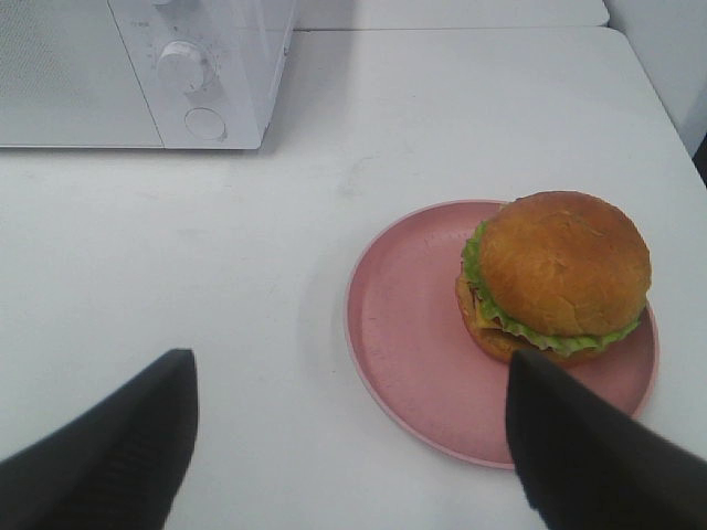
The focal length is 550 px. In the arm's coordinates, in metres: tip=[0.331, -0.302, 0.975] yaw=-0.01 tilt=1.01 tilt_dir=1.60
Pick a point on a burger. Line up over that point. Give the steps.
Burger: pixel (558, 277)
Going straight down, the gripper lands: below the picture
Offset right in the picture ≈ 0.117 m
Offset up in the picture ≈ 0.130 m
Picture right, in the arm's axes = (cos(yaw), sin(yaw)) = (cos(-0.01), sin(-0.01)) = (1.000, -0.010)
Picture up, in the arm's axes = (-sin(yaw), cos(yaw)) = (0.010, 1.000)
Move = offset right · picture right + offset up · picture up = 0.117 · (1.000, -0.010) + 0.130 · (0.010, 1.000) = (0.118, 0.129) m
Target = tip + move = (0.331, -0.302) + (0.118, 0.129) = (0.449, -0.173) m
Distance to move = √(0.118² + 0.129²) = 0.175 m
Already lined up (within 0.02 m)? 0.175 ≥ 0.02, so no
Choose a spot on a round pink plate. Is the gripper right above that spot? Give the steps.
Round pink plate: pixel (403, 332)
Going straight down, the gripper lands: below the picture
Offset right in the picture ≈ 0.032 m
Offset up in the picture ≈ 0.142 m
Picture right, in the arm's axes = (cos(yaw), sin(yaw)) = (cos(-0.01), sin(-0.01)) = (1.000, -0.010)
Picture up, in the arm's axes = (-sin(yaw), cos(yaw)) = (0.010, 1.000)
Move = offset right · picture right + offset up · picture up = 0.032 · (1.000, -0.010) + 0.142 · (0.010, 1.000) = (0.033, 0.142) m
Target = tip + move = (0.331, -0.302) + (0.033, 0.142) = (0.364, -0.160) m
Distance to move = √(0.033² + 0.142²) = 0.146 m
Lined up (within 0.02 m)? 0.146 ≥ 0.02, so no
